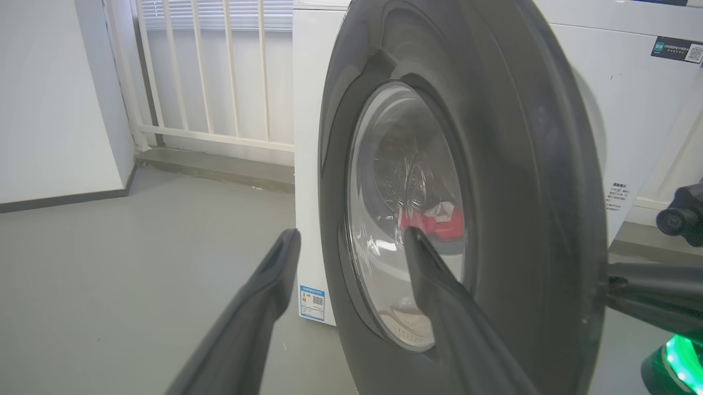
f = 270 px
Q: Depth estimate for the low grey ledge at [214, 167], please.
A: 1.5 meters
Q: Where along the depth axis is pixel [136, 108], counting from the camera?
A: 1.4 meters
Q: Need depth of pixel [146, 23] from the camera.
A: 1.2 meters
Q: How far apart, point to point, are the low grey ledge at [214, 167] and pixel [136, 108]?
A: 0.5 meters
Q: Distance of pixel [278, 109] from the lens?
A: 1.3 meters
